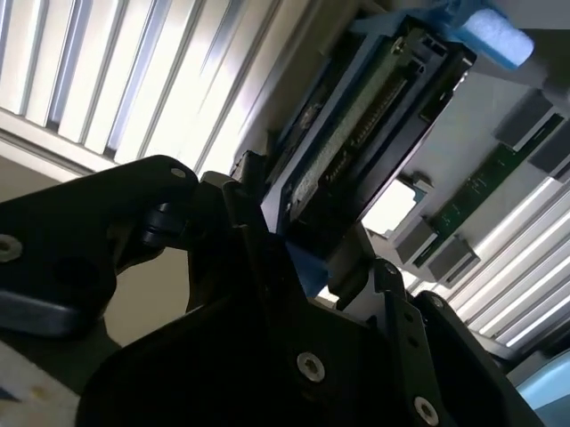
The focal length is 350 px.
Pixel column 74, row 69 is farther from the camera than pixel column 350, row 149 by thirteen centimetres.
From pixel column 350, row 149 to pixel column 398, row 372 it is six centimetres.
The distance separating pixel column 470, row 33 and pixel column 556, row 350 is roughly thirty-nine centimetres.
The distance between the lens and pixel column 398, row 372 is seven centimetres.
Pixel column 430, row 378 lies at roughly seven centimetres from the camera.
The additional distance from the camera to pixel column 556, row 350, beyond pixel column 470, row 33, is twenty-seven centimetres.
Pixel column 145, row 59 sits twenty-two centimetres from the camera.
